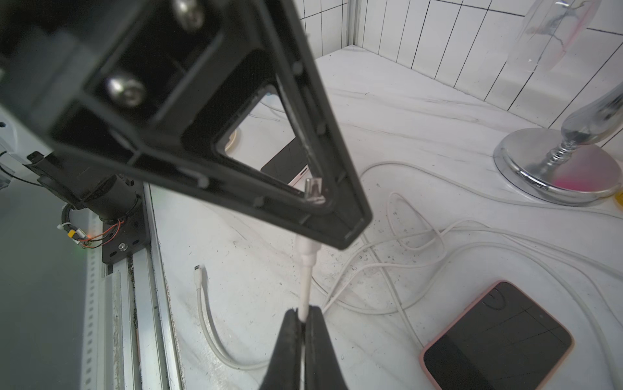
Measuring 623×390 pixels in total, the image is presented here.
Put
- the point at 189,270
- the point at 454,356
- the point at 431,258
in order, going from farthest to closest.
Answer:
1. the point at 189,270
2. the point at 431,258
3. the point at 454,356

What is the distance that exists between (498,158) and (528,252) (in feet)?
0.56

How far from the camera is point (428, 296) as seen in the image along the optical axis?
0.887ft

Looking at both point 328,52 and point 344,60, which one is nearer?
point 344,60

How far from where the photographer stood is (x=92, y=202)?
0.34 m

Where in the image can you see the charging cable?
[306,280]

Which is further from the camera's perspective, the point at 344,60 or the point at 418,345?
the point at 344,60

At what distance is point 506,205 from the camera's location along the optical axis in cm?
33.2

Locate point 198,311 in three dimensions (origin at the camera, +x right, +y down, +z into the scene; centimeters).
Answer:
(-13.7, 14.2, 28.6)

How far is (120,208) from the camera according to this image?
1.234 feet

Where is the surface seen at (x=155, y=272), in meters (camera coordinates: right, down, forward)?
(-0.226, 0.109, 0.333)

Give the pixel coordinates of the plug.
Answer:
(313, 190)

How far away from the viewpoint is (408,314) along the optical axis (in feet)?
0.86

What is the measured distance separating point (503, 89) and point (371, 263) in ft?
1.56

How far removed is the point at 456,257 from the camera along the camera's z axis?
29.5 centimetres

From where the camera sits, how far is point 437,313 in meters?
0.26

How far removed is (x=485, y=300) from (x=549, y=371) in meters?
0.07

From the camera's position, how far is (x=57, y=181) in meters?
0.30

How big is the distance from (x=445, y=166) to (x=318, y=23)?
0.58 metres
